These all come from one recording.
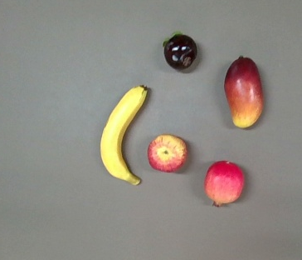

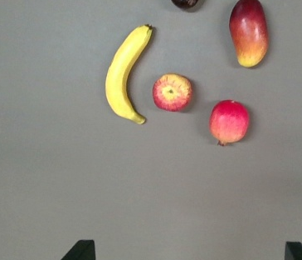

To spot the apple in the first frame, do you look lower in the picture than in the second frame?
yes
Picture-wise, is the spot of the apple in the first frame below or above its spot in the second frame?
below
